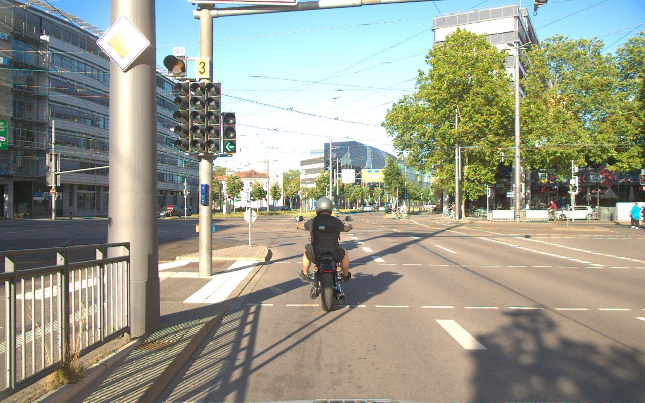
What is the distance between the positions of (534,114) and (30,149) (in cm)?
5932

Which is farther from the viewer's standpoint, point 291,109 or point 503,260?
point 291,109

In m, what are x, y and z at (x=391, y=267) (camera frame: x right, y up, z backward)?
(1.57, -1.62, -13.37)

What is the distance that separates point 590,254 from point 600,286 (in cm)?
748

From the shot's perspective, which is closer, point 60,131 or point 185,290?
point 185,290

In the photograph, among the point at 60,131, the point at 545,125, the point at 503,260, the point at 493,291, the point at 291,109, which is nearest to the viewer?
the point at 493,291

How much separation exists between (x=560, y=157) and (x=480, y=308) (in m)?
61.8

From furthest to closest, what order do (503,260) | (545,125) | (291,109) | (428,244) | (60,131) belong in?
(60,131) > (545,125) > (291,109) > (428,244) > (503,260)

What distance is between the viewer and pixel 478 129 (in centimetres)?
5920

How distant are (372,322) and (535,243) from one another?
53.3ft

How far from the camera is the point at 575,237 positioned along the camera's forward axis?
24.9 meters

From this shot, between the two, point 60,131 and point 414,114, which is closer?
point 414,114

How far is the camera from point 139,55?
19.0 feet

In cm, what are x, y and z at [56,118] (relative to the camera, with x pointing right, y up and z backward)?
(-3483, 985, -6979)

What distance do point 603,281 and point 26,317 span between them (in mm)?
11100

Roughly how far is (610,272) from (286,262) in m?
7.93

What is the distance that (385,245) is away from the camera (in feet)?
63.9

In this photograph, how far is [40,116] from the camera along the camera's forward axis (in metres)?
68.9

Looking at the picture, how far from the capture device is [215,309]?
24.9ft

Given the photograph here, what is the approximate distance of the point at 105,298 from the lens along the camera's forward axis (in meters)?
4.91

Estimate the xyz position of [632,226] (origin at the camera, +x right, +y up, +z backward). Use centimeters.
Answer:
(1837, -164, -3270)

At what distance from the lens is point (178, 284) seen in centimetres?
981

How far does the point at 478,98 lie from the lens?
5616 centimetres
